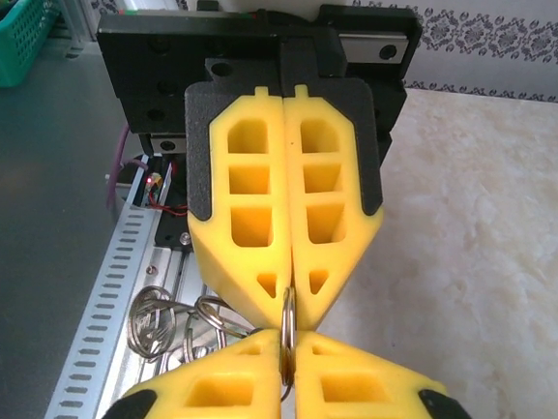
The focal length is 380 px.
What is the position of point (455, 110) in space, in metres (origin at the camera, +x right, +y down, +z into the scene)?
(0.289, -0.162, 0.613)

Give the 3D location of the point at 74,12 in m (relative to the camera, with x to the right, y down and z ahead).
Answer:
(-0.330, -0.320, 0.614)

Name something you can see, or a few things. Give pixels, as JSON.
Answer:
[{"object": "keyring", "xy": [287, 325]}]

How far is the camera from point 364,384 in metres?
0.071

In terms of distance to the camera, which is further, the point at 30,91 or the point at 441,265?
the point at 30,91

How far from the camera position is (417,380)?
0.066 meters

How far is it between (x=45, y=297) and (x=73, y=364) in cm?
7.7

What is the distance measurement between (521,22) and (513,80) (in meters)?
0.115

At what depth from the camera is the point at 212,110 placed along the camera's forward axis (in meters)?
0.100

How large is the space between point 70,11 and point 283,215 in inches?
27.50

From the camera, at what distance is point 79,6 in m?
0.608

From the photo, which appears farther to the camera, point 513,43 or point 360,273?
point 513,43

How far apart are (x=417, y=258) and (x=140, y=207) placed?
0.329 metres

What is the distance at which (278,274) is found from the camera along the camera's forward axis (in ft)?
0.302

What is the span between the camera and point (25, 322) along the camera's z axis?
361 millimetres

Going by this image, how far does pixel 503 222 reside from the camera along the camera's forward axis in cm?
47.8

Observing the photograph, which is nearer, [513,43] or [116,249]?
[116,249]

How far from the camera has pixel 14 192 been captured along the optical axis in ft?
1.475
